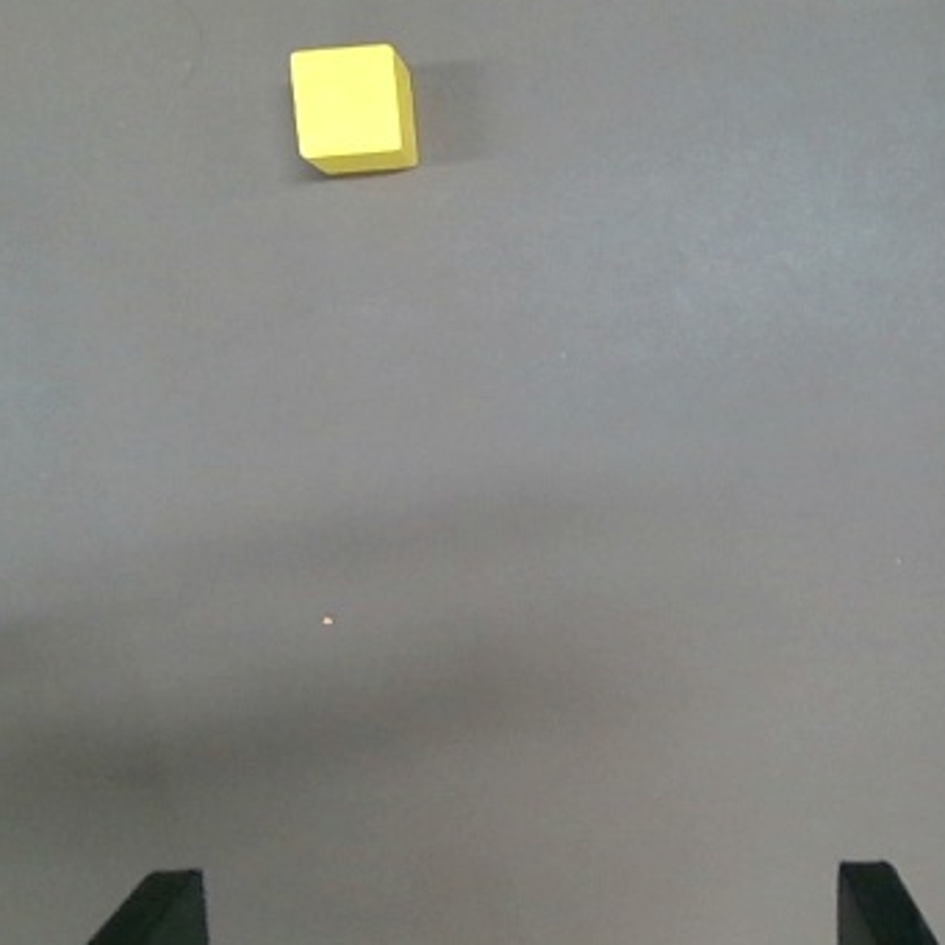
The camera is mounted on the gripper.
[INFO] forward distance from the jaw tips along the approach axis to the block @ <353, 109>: 37 centimetres.
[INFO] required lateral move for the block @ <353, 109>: Left.
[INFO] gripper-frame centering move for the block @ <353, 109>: 10 centimetres left, then 20 centimetres up.
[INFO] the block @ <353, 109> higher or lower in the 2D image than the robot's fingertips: Higher.
